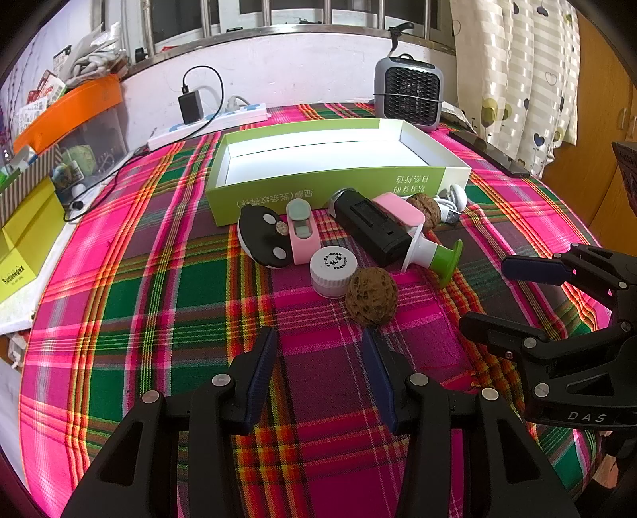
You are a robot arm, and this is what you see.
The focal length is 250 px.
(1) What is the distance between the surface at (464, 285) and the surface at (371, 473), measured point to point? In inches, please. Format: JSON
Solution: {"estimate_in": 5.8}
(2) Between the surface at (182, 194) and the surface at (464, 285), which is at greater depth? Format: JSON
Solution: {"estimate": "surface at (182, 194)"}
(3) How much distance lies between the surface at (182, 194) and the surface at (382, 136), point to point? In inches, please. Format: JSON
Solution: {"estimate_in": 10.9}
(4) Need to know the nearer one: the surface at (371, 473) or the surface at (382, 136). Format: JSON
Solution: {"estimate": "surface at (371, 473)"}
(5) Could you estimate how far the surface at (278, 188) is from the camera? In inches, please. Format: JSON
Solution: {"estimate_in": 7.1}
